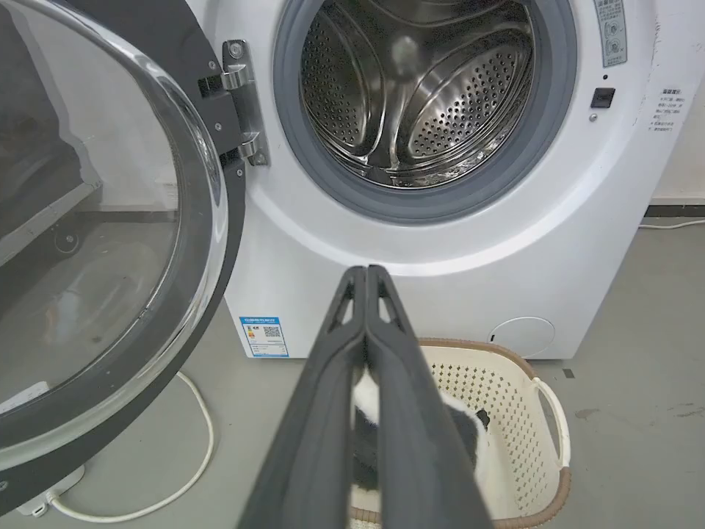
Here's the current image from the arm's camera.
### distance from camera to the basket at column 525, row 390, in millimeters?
488 mm

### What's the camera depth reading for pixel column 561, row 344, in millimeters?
609 mm

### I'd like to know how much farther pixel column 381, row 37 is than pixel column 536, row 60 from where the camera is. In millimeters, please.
296 mm

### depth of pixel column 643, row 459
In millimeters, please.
516 mm

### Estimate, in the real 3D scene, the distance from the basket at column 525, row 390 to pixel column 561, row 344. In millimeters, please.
178 mm

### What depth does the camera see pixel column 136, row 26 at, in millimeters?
276 mm

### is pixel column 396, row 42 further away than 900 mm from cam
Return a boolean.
False

